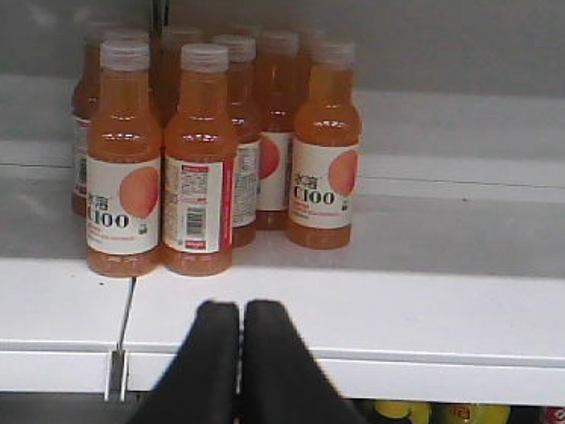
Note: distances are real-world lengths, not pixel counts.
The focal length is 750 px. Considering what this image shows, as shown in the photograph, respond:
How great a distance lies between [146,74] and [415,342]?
0.987 feet

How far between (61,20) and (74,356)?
0.407 metres

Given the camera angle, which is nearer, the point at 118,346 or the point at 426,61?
the point at 118,346

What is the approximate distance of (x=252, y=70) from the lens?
67.5 cm

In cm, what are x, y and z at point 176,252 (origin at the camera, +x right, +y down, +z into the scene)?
(-9.3, 3.5, 65.2)

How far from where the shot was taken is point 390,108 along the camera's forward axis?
0.862m

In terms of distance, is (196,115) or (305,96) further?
(305,96)

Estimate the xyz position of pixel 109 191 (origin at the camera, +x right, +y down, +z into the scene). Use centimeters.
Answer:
(-14.4, -1.7, 61.5)

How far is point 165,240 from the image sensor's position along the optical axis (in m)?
0.654

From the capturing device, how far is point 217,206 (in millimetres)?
639

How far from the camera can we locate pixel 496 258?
75.1 centimetres

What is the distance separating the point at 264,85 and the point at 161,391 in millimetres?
644

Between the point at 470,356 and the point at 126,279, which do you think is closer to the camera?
the point at 470,356

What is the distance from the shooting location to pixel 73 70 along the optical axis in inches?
31.93

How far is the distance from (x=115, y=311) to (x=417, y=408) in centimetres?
29.8

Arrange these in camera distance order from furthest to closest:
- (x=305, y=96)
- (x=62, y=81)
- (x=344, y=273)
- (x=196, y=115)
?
1. (x=62, y=81)
2. (x=305, y=96)
3. (x=344, y=273)
4. (x=196, y=115)

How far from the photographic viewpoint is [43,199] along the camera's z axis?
79.0 cm

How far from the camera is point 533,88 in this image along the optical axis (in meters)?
0.867

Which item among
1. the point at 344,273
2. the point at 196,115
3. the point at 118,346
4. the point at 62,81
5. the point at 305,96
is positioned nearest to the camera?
the point at 118,346

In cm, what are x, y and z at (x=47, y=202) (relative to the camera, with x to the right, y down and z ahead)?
(-25.0, -1.0, 78.7)

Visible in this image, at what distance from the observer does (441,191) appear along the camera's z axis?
900 millimetres

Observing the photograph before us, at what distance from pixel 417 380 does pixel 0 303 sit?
327 mm

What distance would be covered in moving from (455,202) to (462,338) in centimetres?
31.4
